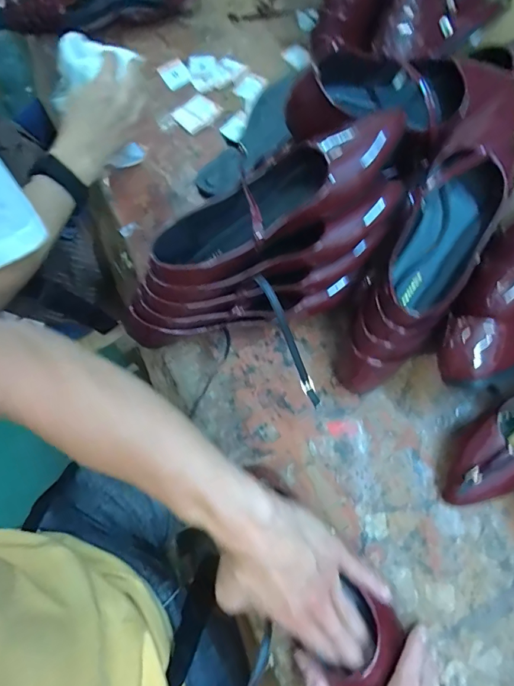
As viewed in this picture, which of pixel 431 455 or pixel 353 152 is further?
pixel 431 455

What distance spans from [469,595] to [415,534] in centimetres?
7.0

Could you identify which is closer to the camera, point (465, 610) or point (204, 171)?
point (465, 610)

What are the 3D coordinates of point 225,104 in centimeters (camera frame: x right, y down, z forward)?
(-5.0, -38.3, 67.0)

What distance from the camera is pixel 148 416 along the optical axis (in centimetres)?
30.5

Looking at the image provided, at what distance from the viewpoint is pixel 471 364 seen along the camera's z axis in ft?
1.328

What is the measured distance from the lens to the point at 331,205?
14.74 inches

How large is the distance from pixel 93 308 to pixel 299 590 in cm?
50.9

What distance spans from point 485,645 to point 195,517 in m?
0.313

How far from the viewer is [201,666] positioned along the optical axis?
47.3 centimetres

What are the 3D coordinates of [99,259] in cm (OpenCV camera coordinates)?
(-23.3, -12.4, 61.7)

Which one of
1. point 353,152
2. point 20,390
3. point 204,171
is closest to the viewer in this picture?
point 20,390

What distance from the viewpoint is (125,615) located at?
390 mm

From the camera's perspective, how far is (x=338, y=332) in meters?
0.500

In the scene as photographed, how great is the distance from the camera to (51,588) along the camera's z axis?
363 mm

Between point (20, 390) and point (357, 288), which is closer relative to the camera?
point (20, 390)

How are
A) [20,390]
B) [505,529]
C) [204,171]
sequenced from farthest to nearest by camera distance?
1. [204,171]
2. [505,529]
3. [20,390]

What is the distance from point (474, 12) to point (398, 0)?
0.390 feet

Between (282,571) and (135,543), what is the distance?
267mm

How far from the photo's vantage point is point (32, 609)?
1.062 ft

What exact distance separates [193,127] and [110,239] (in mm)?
210

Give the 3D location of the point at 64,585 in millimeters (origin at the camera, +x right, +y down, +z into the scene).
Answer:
(-174, 219, 376)

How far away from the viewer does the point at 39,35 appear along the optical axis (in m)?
0.707
